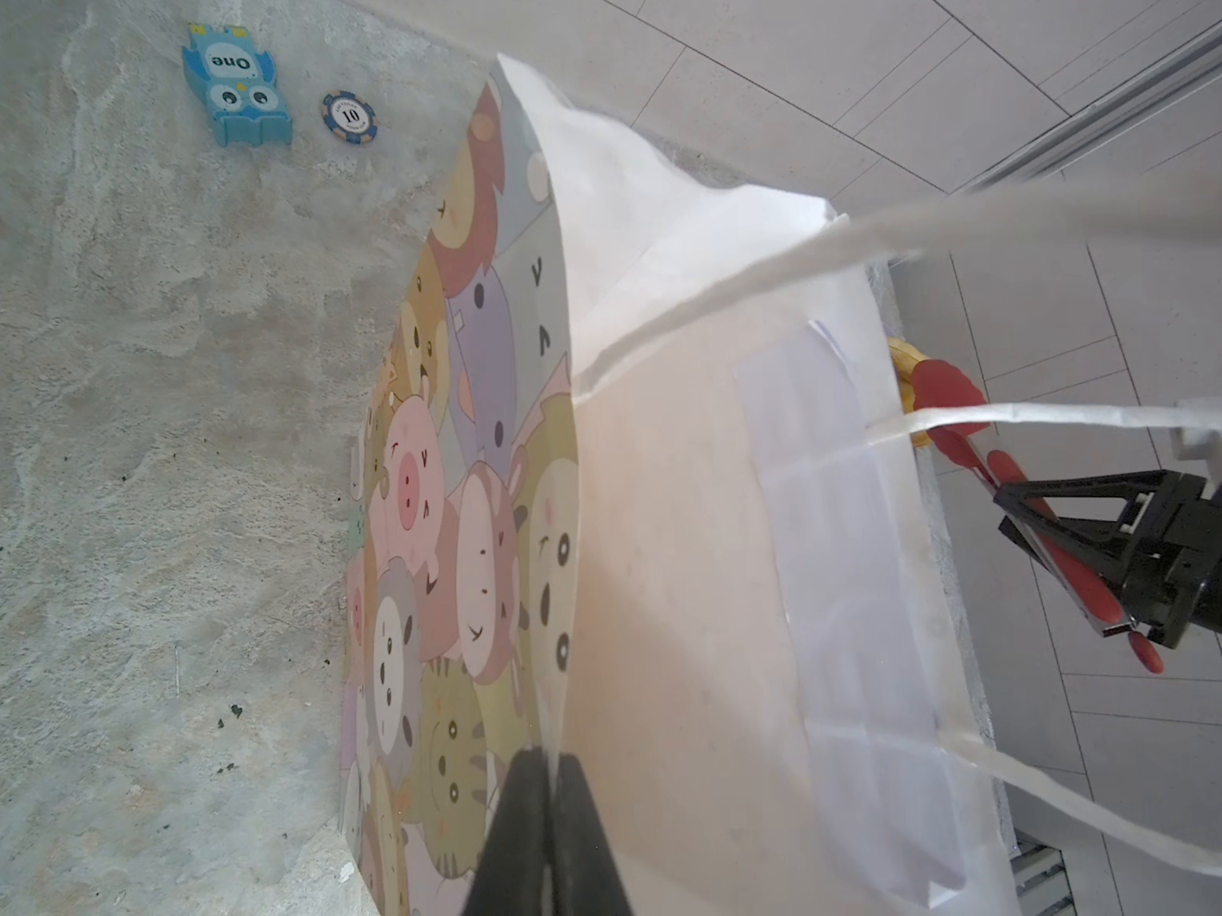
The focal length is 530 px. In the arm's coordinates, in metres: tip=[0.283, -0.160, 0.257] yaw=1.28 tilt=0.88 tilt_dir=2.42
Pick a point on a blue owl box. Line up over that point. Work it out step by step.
Blue owl box: at (235, 85)
Going straight down, the gripper lands at: (338, 686)
Gap right in the picture ≈ -0.102 m
Gap up in the picture ≈ 0.342 m
Picture right, in the arm's axes = (cos(yaw), sin(yaw)) = (cos(1.28), sin(1.28)) = (0.287, 0.958)
Picture up, in the arm's axes = (-sin(yaw), cos(yaw)) = (-0.958, 0.287)
Move = gap right · picture right + gap up · picture up = -0.102 · (0.287, 0.958) + 0.342 · (-0.958, 0.287) = (-0.357, 0.000) m
New position = tip + move = (0.283, -0.160) + (-0.357, 0.000) = (-0.074, -0.160) m
Length of the move = √((-0.357)² + 0.000²) = 0.357 m
Lined up before the move (within 0.02 m)? 0.357 ≥ 0.02, so no
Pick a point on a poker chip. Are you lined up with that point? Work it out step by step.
Poker chip: at (349, 118)
Going straight down, the gripper lands at: (338, 686)
Gap right in the picture ≈ -0.033 m (as if seen from straight overhead; perspective puts the point's pixel right of the landing spot)
Gap up in the picture ≈ 0.367 m
Picture right, in the arm's axes = (cos(yaw), sin(yaw)) = (cos(1.28), sin(1.28)) = (0.287, 0.958)
Picture up, in the arm's axes = (-sin(yaw), cos(yaw)) = (-0.958, 0.287)
Move = gap right · picture right + gap up · picture up = -0.033 · (0.287, 0.958) + 0.367 · (-0.958, 0.287) = (-0.361, 0.074) m
New position = tip + move = (0.283, -0.160) + (-0.361, 0.074) = (-0.078, -0.086) m
Length of the move = √((-0.361)² + 0.074²) = 0.369 m
Lined up (within 0.02 m)? 0.369 ≥ 0.02, so no
